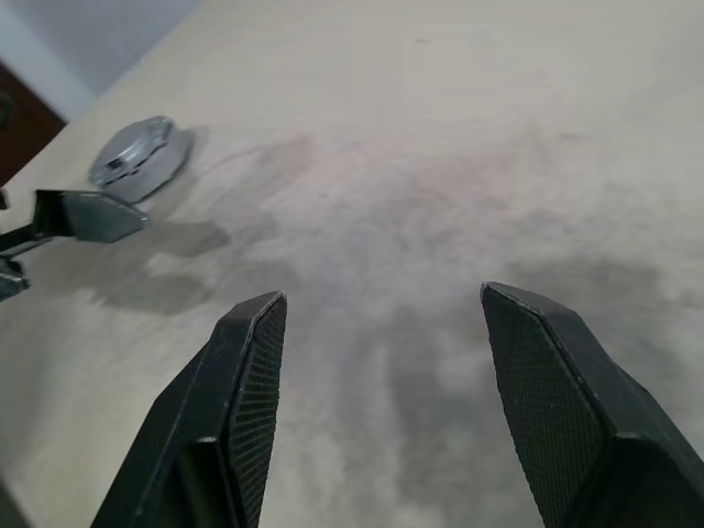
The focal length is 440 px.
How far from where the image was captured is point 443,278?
0.191 m

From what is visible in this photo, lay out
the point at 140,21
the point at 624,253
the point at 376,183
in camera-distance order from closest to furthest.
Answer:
the point at 624,253
the point at 376,183
the point at 140,21

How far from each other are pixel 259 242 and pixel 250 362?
200 millimetres

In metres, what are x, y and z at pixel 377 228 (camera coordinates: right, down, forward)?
(0.017, -0.018, 0.229)

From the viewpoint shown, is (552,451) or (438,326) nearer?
(552,451)

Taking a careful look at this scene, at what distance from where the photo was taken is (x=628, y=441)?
5.7 centimetres

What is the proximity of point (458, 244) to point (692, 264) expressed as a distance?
0.281ft

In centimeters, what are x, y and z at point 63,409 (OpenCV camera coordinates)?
(-16.7, 8.6, 25.3)

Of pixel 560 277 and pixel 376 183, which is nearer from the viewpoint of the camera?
pixel 560 277

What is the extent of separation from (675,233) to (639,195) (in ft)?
0.074

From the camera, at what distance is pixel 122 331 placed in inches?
10.63

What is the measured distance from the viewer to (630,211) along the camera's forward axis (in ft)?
0.562

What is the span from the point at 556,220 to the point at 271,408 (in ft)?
0.499

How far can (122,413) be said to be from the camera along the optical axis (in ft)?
0.755

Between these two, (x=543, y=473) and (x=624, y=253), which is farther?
(x=624, y=253)

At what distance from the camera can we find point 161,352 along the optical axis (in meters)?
0.243

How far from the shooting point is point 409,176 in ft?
0.794

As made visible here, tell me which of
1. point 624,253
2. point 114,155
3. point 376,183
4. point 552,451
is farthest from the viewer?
point 114,155

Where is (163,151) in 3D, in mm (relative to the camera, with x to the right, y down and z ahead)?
(-156, -96, 369)

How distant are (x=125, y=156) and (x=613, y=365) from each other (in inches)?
15.49

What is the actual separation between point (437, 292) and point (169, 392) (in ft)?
0.453

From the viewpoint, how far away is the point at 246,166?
12.87 inches

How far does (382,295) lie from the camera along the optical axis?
0.201 meters
